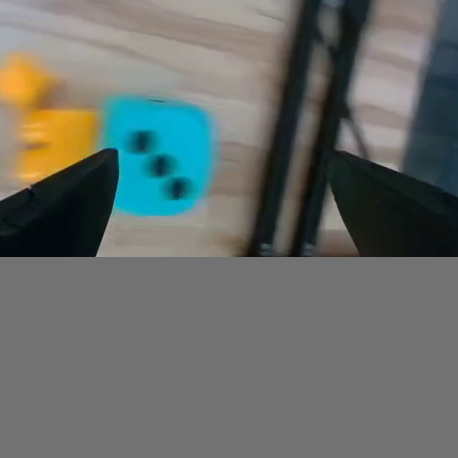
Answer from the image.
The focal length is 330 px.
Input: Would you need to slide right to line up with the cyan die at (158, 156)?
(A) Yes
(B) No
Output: B
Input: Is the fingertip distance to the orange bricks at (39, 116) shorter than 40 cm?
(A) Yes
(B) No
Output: A
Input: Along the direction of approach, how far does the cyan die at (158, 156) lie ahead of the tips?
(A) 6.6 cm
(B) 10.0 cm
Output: B
